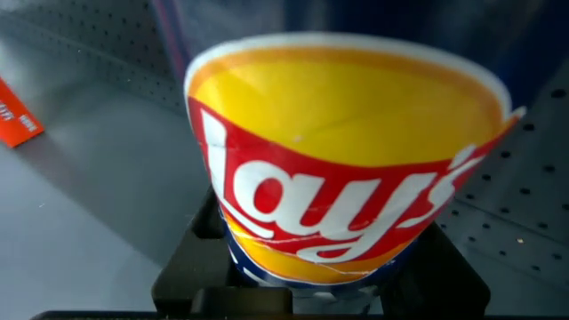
Query: How far away from the viewer does the spot at (32,202) sit? In mm, please. No need to be exact. Return JSON.
Result: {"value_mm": 304}
Query: How far away from the viewer does the spot at (154,41) sit? In mm, please. No need to be exact. Return JSON.
Result: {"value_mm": 330}
Query: How far away from the viewer does the spot at (26,281) sit? In mm, please. No need to be exact. Return JSON.
Result: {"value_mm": 244}
Query: How far away from the viewer does the spot at (150,171) sit? In mm, please. No need to be exact. Return JSON.
Result: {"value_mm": 333}
Query: How far away from the viewer does the spot at (38,119) sit? In mm, please. No need to be exact. Return JSON.
Result: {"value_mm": 409}
Query: How far away from the viewer does the spot at (75,306) sit? In mm, please. No need to be exact. Return JSON.
Result: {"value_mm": 230}
Query: how far is the spot at (32,202) from the spot at (150,171) in real life
In mm, please. No need to be exact. Return JSON.
Result: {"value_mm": 121}
Query: How far from the camera would you say the spot at (523,155) is? In mm, please. No need to be exact. Return JSON.
Result: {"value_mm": 177}
